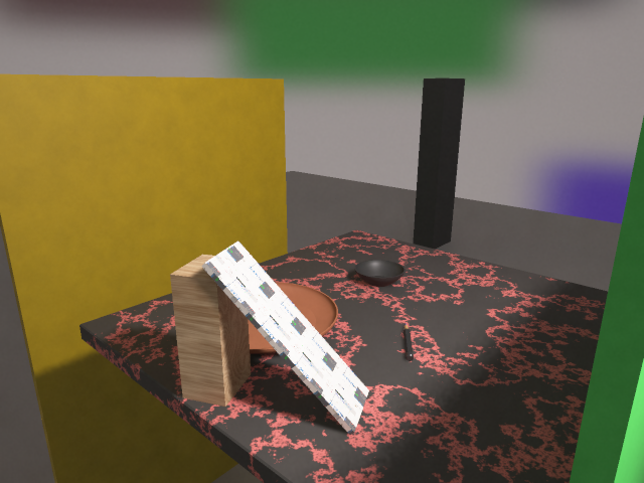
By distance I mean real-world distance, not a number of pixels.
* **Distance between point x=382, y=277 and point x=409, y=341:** 10.7 inches
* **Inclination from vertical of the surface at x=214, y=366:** 0 deg
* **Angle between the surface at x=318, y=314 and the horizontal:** 12 deg
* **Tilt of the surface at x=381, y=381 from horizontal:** 0 deg
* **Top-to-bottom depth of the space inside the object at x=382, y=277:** 1.0 inches
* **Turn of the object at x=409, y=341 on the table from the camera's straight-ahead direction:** 6 deg
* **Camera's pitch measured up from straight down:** 72 deg
